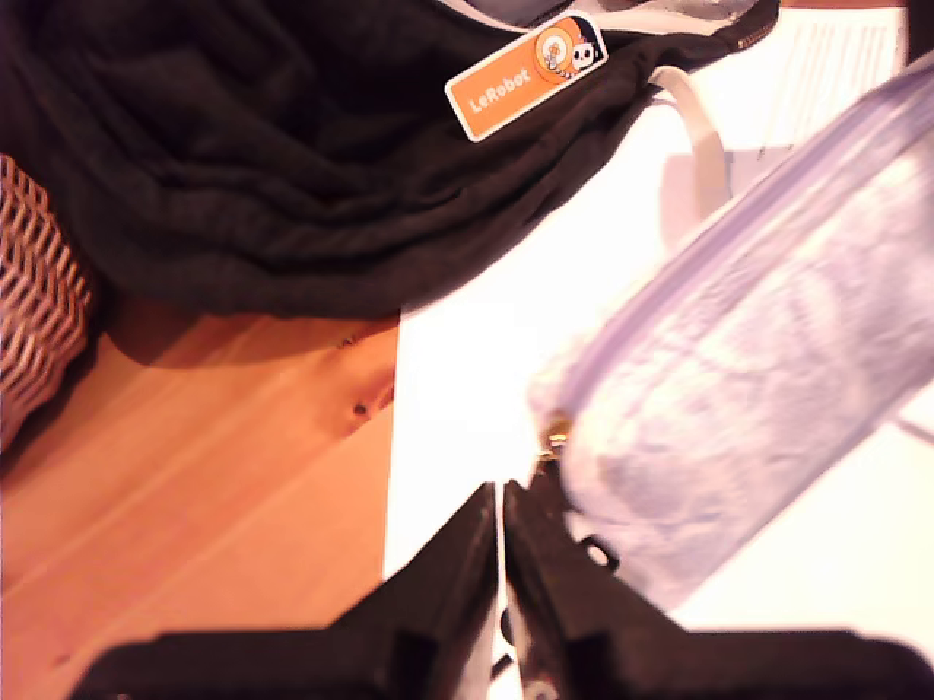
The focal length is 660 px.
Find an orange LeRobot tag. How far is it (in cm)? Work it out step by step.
Position in the image: (526, 75)
Edges: (457, 116), (597, 28)
Span in the image = sqrt((597 - 457)**2 + (116 - 28)**2) = 165 px
Real span ~ 10.0 cm
Depth = focal length * real span / span in the image = 660 * 10.0 / 165 = 40.0 cm
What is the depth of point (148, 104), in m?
0.28
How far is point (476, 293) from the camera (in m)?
0.32
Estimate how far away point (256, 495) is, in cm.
27.7
